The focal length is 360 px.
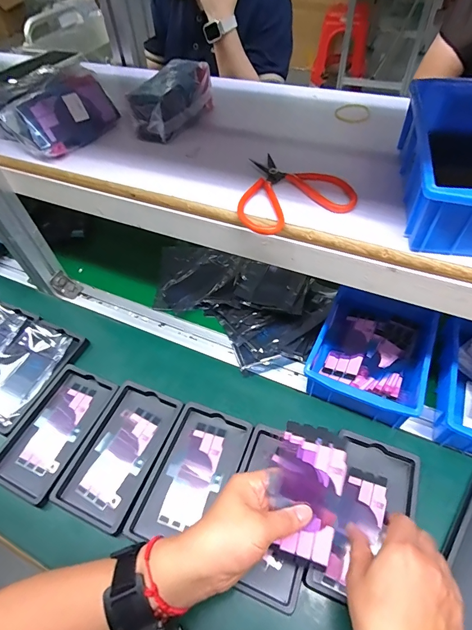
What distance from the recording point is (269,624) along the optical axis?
0.339m

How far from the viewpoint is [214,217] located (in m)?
0.362

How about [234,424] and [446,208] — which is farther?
[234,424]

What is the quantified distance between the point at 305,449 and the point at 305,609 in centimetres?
15.6

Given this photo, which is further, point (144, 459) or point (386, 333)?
point (386, 333)

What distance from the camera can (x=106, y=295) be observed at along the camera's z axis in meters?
0.606

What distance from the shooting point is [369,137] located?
458 millimetres

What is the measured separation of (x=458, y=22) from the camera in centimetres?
69.8

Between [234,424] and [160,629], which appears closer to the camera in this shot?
[160,629]

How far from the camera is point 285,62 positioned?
0.887 metres

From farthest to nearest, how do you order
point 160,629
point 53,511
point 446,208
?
point 53,511, point 160,629, point 446,208

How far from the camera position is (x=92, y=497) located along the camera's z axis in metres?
0.414

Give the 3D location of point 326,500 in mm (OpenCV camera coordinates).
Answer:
(100, 205, 397)

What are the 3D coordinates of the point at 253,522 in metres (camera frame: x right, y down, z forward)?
(0.014, 0.168, 0.292)

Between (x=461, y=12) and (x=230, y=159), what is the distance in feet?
2.158

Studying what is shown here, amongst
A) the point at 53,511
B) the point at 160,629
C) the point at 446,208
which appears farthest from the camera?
the point at 53,511

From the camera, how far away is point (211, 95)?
475 mm

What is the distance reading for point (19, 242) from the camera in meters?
0.520

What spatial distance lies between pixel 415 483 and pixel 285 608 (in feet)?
0.601

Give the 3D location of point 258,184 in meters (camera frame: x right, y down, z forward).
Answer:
(0.023, -0.133, 0.367)

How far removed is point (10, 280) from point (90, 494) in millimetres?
439

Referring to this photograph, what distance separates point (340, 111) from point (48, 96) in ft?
1.149

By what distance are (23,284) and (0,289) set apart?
54 mm
